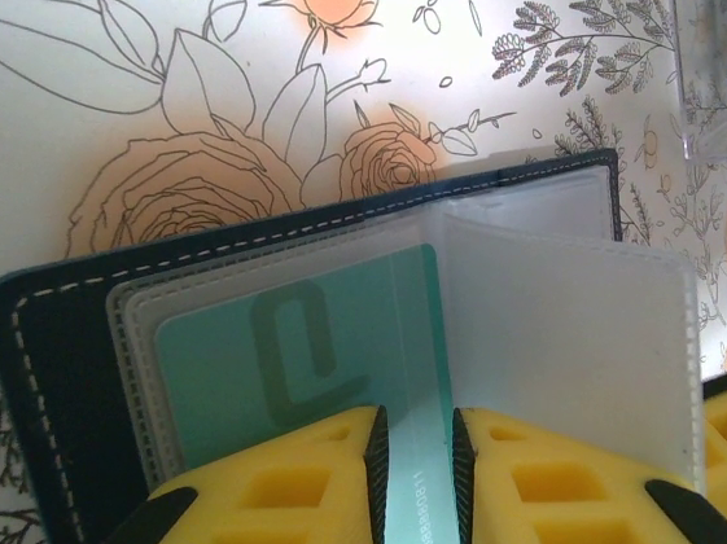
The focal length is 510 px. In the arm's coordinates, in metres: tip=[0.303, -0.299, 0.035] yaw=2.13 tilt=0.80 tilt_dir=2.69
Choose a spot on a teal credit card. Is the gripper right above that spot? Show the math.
Teal credit card: pixel (255, 367)
Going straight down, the gripper lands at: (389, 415)
Error right in the image ≈ -0.028 m
Error up in the image ≈ 0.016 m
Image right, in the arm's axes = (cos(yaw), sin(yaw)) = (cos(2.13), sin(2.13)) = (-0.531, 0.848)
Image up, in the arm's axes = (-sin(yaw), cos(yaw)) = (-0.848, -0.531)
Move = error right × image right + error up × image up = -0.028 × (-0.531, 0.848) + 0.016 × (-0.848, -0.531) = (0.001, -0.032) m
Target = tip + move = (0.303, -0.299) + (0.001, -0.032) = (0.304, -0.331) m
Length of the move = √(0.001² + (-0.032)²) = 0.032 m
Lined up (within 0.02 m)? 0.032 ≥ 0.02, so no
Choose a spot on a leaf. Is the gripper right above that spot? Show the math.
Leaf: pixel (206, 83)
Going straight down, the gripper lands at: (389, 415)
Error right in the image ≈ -0.031 m
Error up in the image ≈ 0.063 m
Image right, in the arm's axes = (cos(yaw), sin(yaw)) = (cos(2.13), sin(2.13)) = (-0.531, 0.848)
Image up, in the arm's axes = (-sin(yaw), cos(yaw)) = (-0.848, -0.531)
Move = error right × image right + error up × image up = -0.031 × (-0.531, 0.848) + 0.063 × (-0.848, -0.531) = (-0.037, -0.060) m
Target = tip + move = (0.303, -0.299) + (-0.037, -0.060) = (0.266, -0.359) m
Length of the move = √((-0.037)² + (-0.060)²) = 0.070 m
Lined up (within 0.02 m)? 0.070 ≥ 0.02, so no
